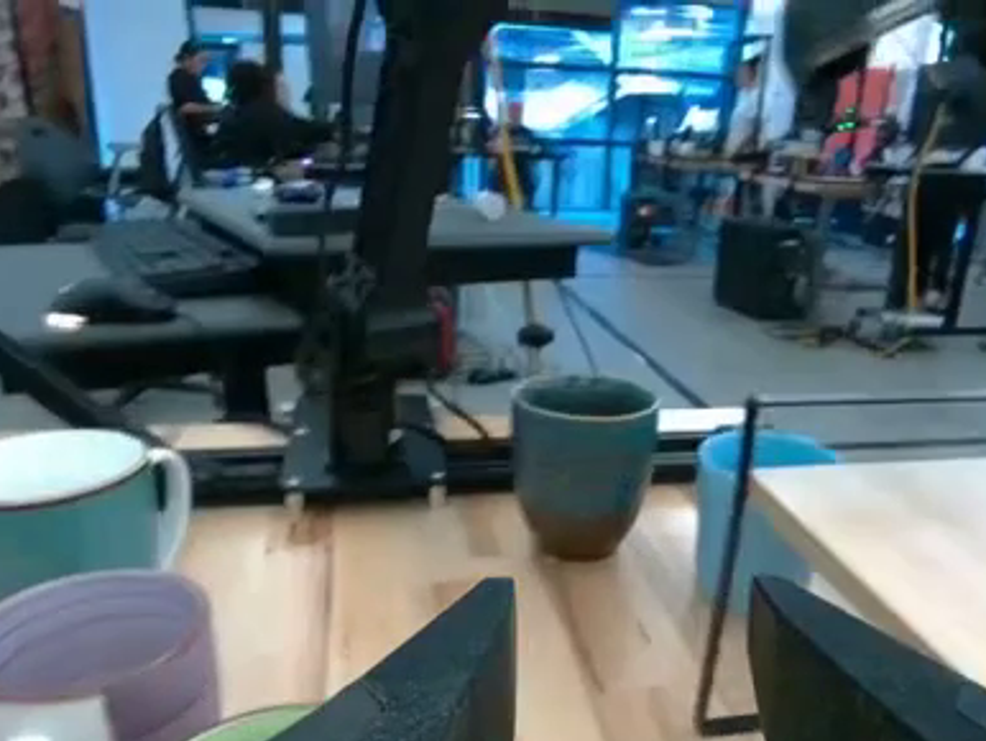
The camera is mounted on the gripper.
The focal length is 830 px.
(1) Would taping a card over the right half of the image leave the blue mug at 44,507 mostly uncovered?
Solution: yes
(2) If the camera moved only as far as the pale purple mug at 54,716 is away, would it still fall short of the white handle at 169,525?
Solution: yes
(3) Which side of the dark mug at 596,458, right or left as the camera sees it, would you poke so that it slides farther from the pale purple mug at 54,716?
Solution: left
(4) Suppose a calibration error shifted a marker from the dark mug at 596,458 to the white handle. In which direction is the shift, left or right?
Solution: left
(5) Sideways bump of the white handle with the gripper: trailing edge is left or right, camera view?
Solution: right
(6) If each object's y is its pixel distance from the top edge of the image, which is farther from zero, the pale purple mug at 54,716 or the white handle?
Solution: the pale purple mug
